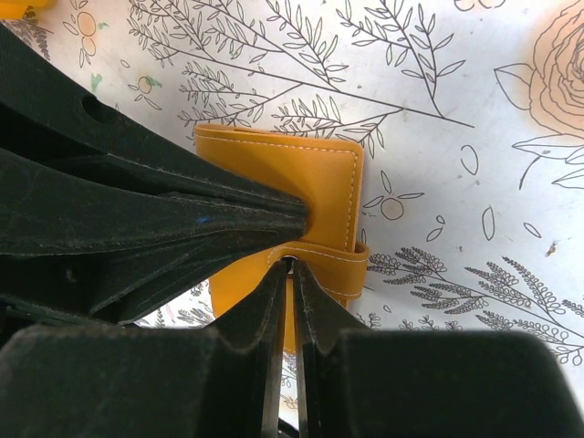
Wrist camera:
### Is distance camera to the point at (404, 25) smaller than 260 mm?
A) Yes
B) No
A)

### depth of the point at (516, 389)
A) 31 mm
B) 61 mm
A)

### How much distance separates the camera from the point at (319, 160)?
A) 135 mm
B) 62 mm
A)

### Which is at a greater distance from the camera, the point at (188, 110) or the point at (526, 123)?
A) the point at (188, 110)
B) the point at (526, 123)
A)

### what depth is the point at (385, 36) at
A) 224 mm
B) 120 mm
B)

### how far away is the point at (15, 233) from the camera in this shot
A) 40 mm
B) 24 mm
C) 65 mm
C)

